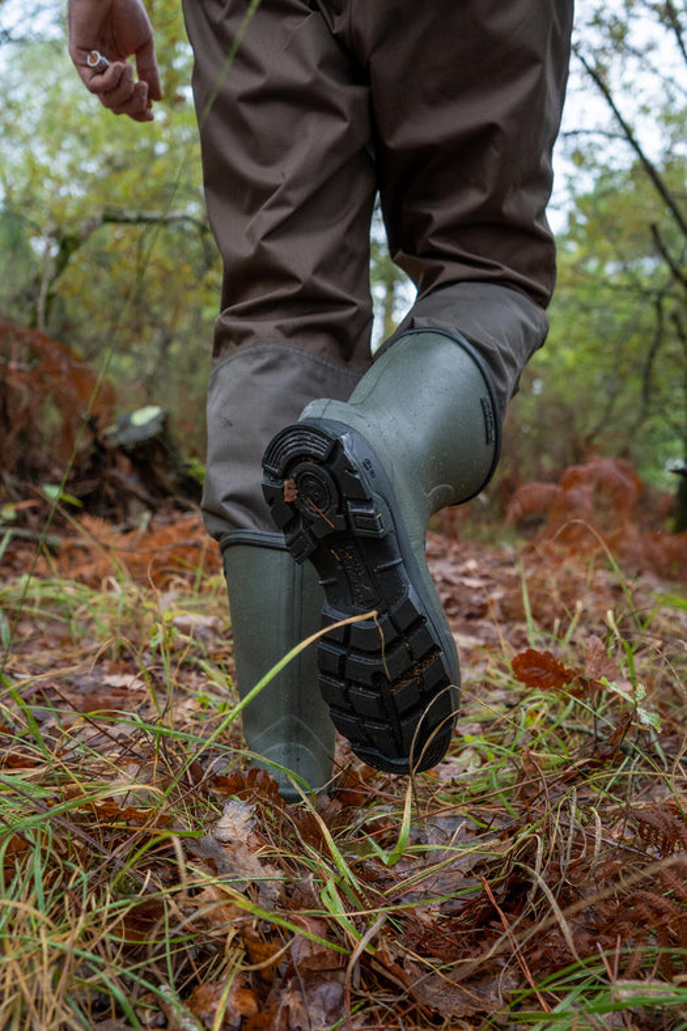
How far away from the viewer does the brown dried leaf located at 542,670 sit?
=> approximately 1.175 m
